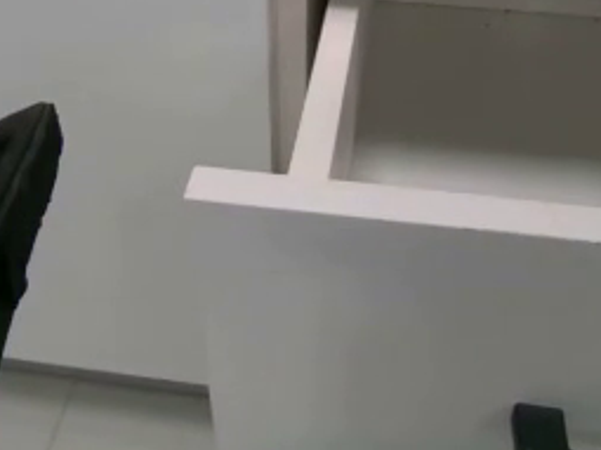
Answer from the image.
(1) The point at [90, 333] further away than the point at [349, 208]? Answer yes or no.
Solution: Yes
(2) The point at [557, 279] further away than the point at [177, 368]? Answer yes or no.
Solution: No
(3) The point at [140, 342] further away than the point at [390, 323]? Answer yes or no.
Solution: Yes
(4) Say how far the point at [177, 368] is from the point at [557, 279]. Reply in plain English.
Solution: A straight line from the point at [177, 368] to the point at [557, 279] would be 45.4 cm long.
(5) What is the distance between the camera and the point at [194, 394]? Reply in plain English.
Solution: The range from the camera to the point at [194, 394] is 77.0 cm.
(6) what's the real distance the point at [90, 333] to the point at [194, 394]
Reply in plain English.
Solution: Measured in 3D, the distance from the point at [90, 333] to the point at [194, 394] is 15.0 cm.
